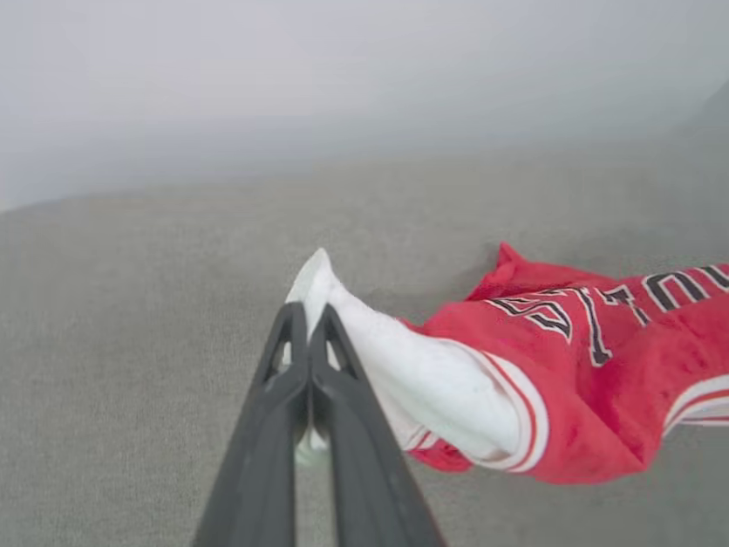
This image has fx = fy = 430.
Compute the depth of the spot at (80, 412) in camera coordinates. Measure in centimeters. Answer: Roughly 26.8 cm.
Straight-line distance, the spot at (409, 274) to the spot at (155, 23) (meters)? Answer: Looks like 0.316 m.
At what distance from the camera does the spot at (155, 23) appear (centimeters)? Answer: Depth: 34.9 cm.
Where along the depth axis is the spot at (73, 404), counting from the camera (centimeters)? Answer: Roughly 26.9 cm.
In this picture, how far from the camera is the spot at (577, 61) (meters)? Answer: Somewhere near 0.509 m.
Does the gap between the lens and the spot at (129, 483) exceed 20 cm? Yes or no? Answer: Yes.
